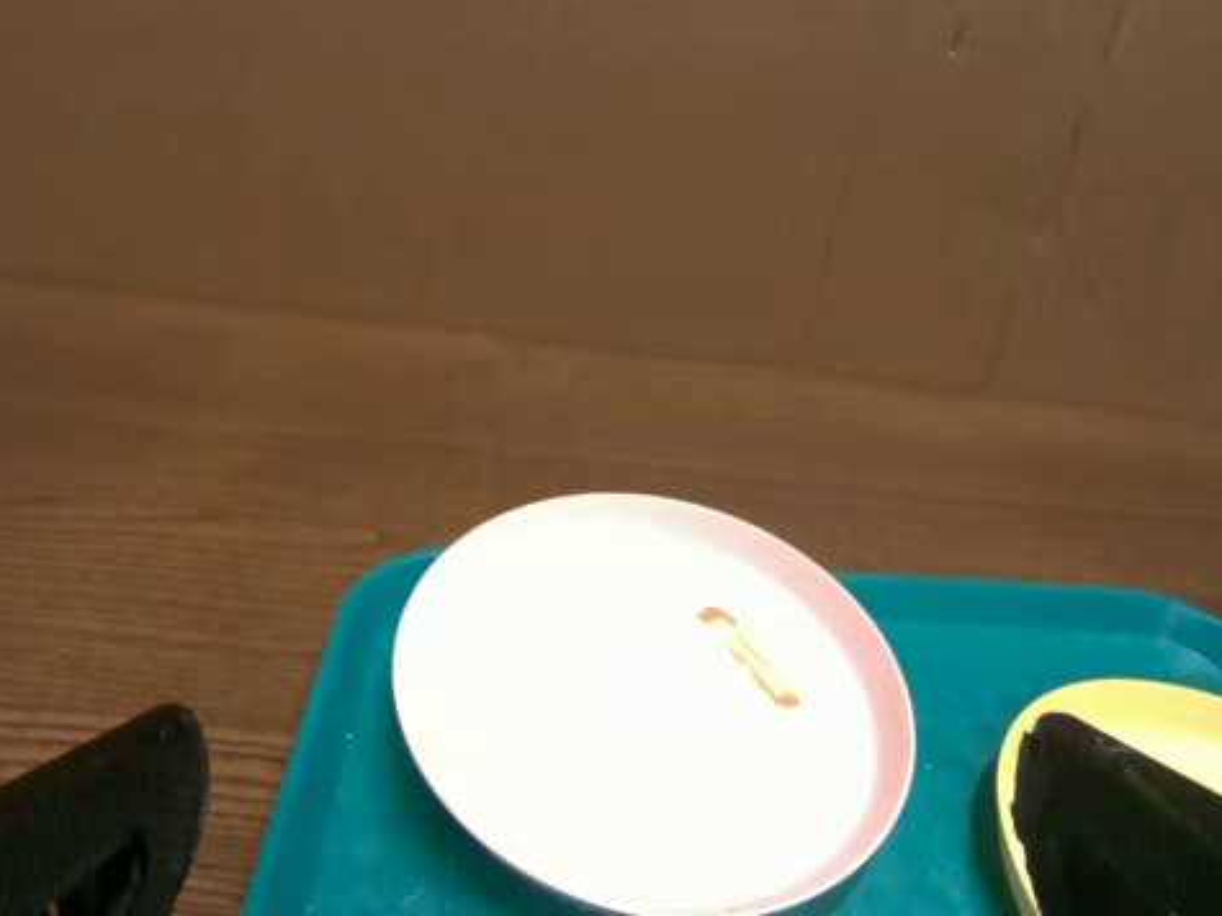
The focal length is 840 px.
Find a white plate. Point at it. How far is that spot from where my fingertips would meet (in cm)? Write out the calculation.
Where the fingertips would meet: at (606, 750), depth ≈ 9.5 cm
White plate: at (652, 688), depth ≈ 32.1 cm
Forward = object depth - fingertip depth = 32.1 - 9.5 = 22.6 cm
Right of the fingertips ≈ 1.5 cm
Down from the fingertips ≈ 5.6 cm
Total distance = sqrt(forward^2 + right^2 + down^2) = sqrt(22.6^2 + 1.5^2 + 5.6^2) = 23.3 cm
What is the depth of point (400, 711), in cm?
27.4
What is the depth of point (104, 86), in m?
0.522
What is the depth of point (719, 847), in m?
0.267
